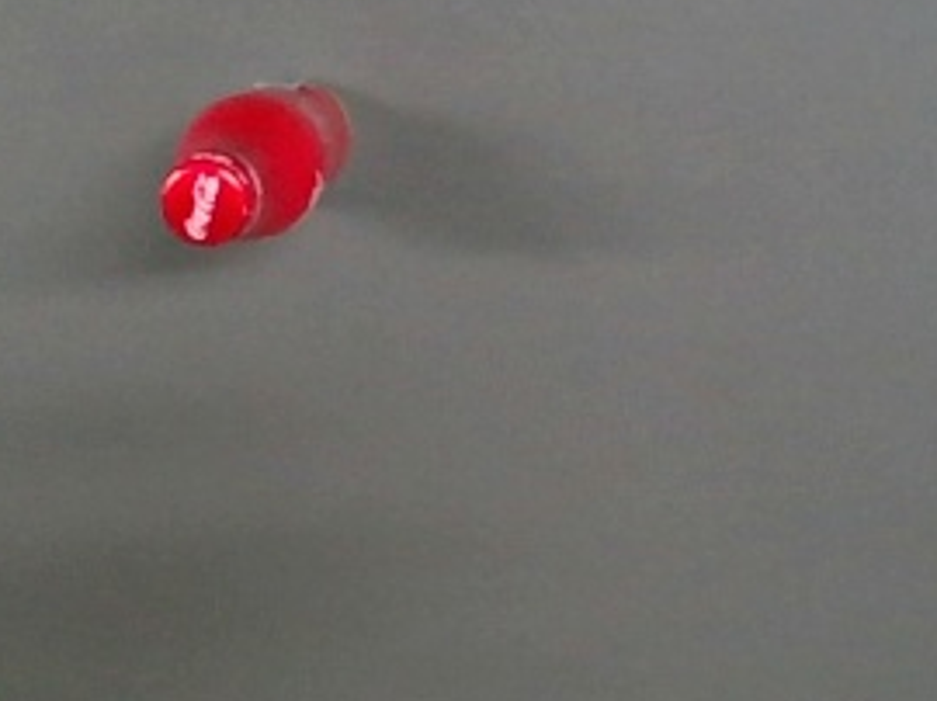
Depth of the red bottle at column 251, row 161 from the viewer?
0.43 meters
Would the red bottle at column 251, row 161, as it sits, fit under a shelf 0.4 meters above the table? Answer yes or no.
Yes
